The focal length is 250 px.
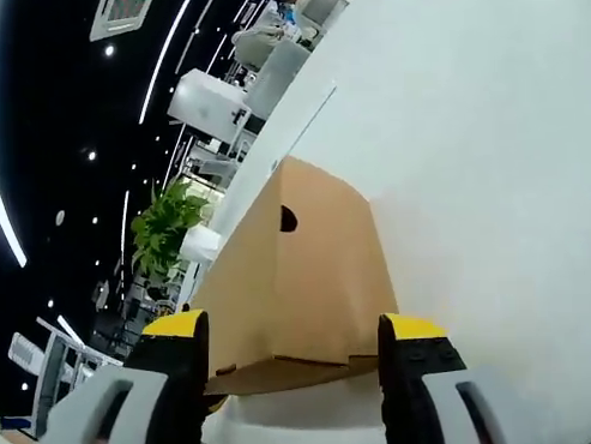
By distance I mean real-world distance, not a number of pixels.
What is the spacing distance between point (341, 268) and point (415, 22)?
1.223 ft

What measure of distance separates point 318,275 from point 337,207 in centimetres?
7.1

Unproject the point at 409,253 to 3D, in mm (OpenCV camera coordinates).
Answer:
(84, 24, 174)

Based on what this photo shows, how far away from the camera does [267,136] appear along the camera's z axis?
911 millimetres

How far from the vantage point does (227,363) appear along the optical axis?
0.420 ft

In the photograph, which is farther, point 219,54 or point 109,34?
point 219,54

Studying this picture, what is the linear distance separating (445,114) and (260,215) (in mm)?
180

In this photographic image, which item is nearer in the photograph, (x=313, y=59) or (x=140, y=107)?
(x=313, y=59)

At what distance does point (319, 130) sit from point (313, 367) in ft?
1.353

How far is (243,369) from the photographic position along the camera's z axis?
111 millimetres

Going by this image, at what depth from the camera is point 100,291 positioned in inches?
173.18

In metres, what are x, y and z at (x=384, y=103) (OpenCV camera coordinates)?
(0.112, -0.144, 0.276)

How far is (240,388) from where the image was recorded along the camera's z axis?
0.171 m

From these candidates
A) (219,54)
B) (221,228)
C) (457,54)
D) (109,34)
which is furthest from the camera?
(219,54)

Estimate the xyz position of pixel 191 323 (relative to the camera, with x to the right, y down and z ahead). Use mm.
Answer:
(-42, 42, 91)

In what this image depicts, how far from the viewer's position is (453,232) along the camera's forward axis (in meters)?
0.144

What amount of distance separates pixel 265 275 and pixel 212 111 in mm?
5929

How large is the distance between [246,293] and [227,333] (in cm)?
3.2

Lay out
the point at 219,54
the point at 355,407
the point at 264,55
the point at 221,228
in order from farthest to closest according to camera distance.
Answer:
the point at 219,54 → the point at 264,55 → the point at 221,228 → the point at 355,407

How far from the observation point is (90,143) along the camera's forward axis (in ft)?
8.694

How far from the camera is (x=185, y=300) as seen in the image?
1219 millimetres

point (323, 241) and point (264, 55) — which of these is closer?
point (323, 241)

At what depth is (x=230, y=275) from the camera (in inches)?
7.64
